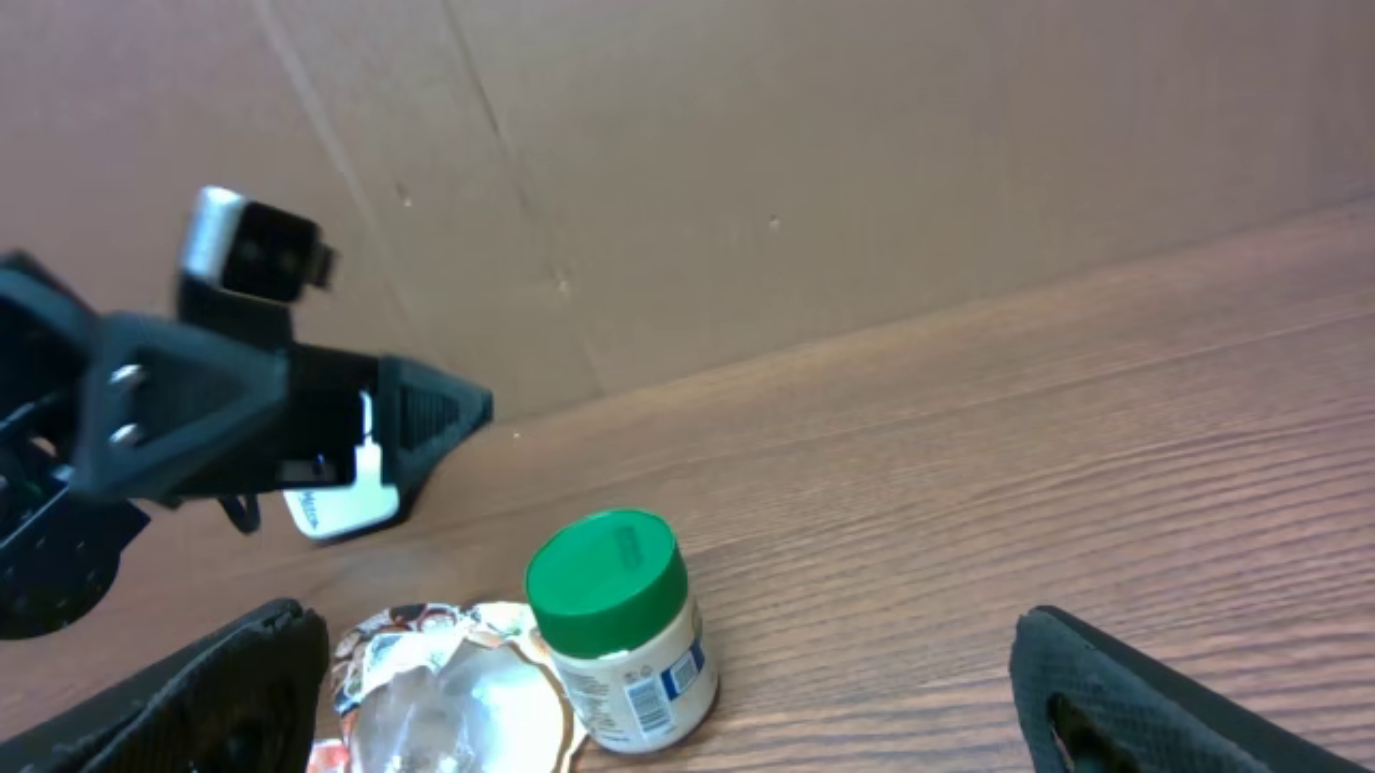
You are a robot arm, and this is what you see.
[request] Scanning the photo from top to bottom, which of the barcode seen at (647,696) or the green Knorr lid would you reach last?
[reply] the barcode
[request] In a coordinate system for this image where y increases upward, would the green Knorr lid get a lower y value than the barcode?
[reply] no
